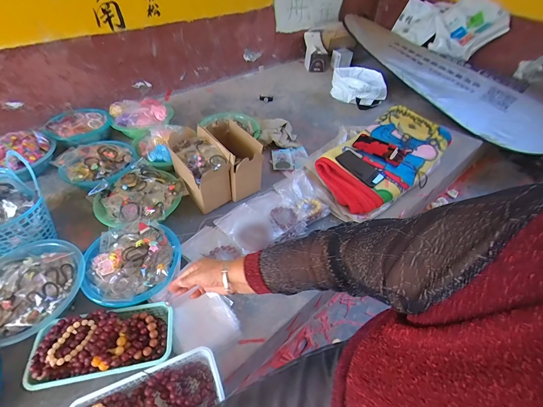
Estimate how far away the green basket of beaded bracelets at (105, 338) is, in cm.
56.5
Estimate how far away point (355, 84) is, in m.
1.346
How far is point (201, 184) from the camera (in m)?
0.815
